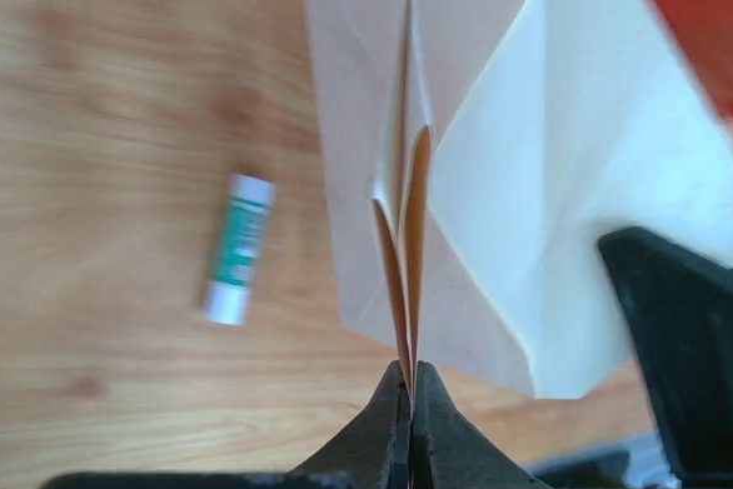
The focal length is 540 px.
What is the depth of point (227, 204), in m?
0.304
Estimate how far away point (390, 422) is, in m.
0.099
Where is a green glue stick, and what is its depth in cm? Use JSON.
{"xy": [249, 190], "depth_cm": 29.3}
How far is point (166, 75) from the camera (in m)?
0.269
